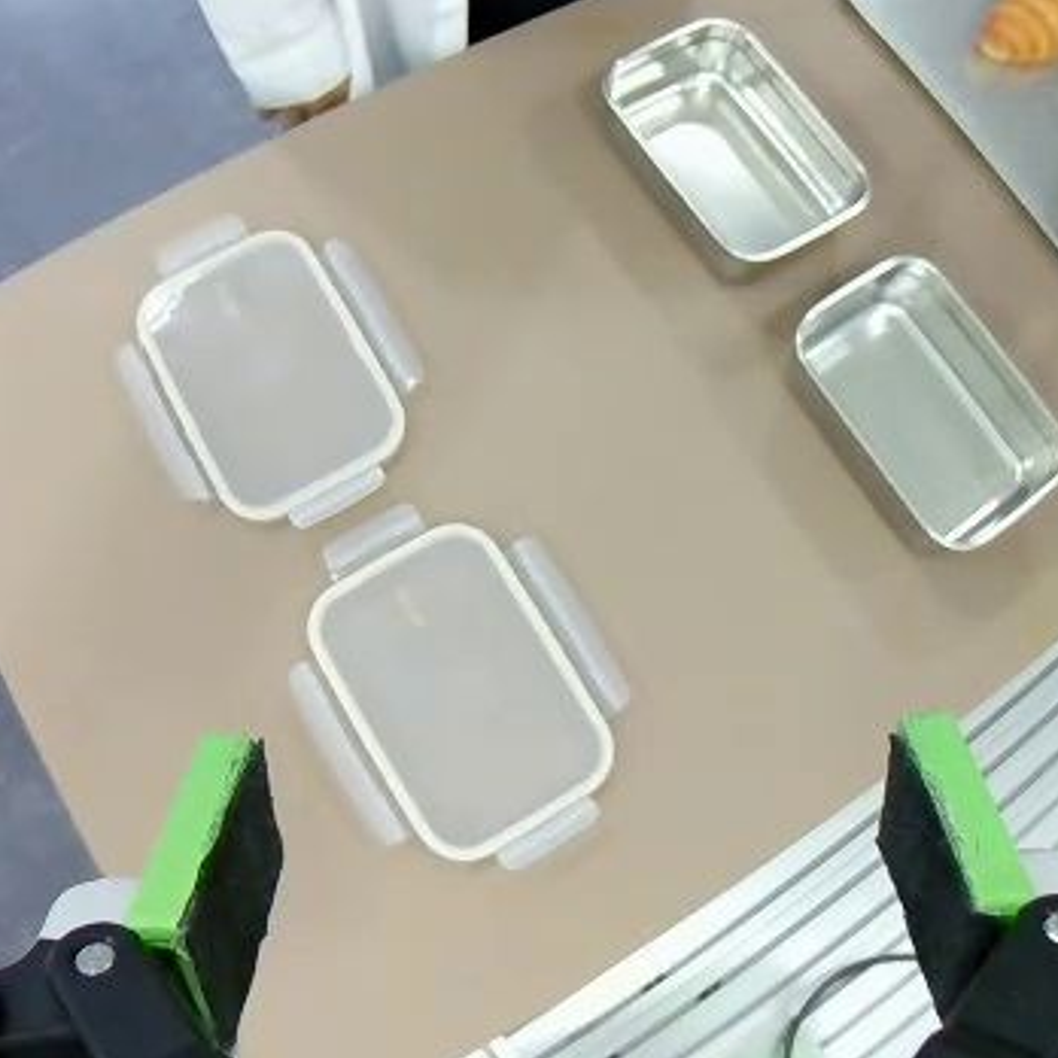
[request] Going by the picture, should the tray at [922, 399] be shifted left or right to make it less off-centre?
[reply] left
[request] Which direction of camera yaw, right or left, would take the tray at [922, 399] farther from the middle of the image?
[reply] left
